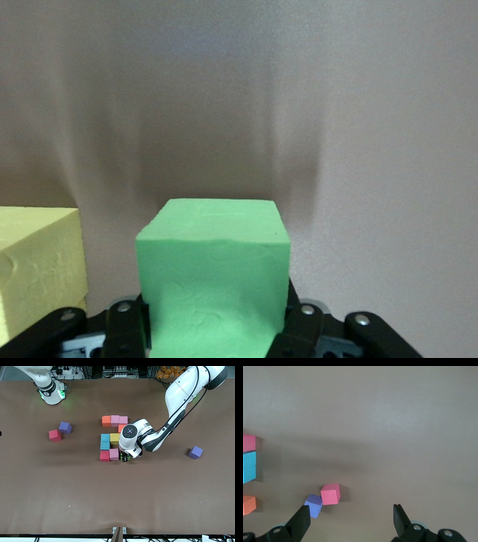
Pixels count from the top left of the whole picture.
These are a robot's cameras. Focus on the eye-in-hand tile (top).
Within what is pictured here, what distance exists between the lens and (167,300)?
0.369 ft

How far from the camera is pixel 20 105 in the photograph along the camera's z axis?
16.7 centimetres

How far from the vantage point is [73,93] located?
0.16 meters

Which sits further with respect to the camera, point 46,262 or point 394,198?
point 394,198

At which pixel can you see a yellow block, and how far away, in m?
[37,269], 0.146 m

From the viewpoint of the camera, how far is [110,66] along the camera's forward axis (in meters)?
0.16

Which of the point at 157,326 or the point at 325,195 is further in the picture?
the point at 325,195

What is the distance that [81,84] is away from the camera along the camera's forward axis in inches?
6.43

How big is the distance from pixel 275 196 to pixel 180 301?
8.5cm

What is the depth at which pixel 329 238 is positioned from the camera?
0.18 metres

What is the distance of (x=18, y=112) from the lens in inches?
6.60

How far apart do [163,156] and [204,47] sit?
2.59 inches

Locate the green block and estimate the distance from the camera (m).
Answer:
(213,279), 0.110 m

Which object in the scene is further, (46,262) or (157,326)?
(46,262)

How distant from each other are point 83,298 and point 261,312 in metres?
0.14

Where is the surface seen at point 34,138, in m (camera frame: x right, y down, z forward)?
(-0.123, -0.026, 0.171)

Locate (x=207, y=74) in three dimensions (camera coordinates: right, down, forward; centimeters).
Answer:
(-1.9, -6.0, 16.0)

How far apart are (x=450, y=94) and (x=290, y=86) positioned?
0.290ft

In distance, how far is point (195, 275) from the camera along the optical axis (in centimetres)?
10.9
